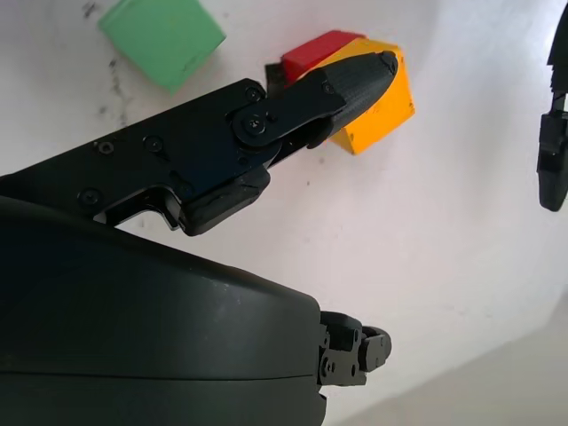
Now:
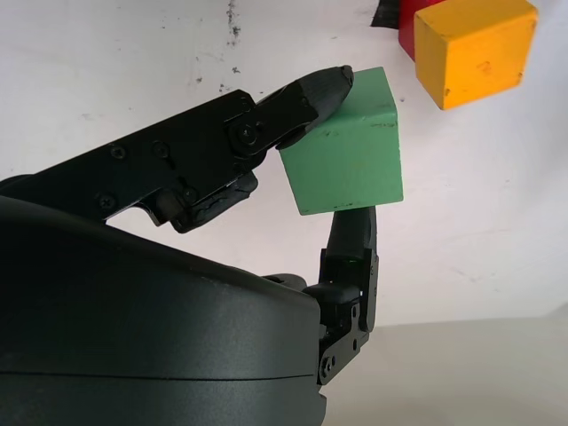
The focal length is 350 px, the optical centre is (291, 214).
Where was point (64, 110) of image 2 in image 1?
out of view
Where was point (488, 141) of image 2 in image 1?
[416, 176]
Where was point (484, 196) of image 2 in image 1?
[435, 227]
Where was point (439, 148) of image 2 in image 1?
[375, 195]
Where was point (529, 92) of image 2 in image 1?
[432, 123]
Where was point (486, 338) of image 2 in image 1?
[501, 370]
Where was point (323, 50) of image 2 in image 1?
hidden
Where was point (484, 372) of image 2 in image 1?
[516, 409]
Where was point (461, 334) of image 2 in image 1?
[476, 374]
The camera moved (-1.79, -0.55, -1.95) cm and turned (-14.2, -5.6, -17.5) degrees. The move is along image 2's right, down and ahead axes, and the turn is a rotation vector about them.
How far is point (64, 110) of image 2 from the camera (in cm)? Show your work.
In image 1: out of view, so can't triangulate
Depth ≈ 27.9 cm
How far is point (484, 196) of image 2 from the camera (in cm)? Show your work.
In image 1: (435, 227)
Lens distortion: small
Corrected for the turn = (435, 227) rotated by (14.2, 5.6, 17.5) degrees = (480, 190)
Disparity in y = 190 - 196 = -6 px, too small to triangulate
Depth ≈ 44.0 cm
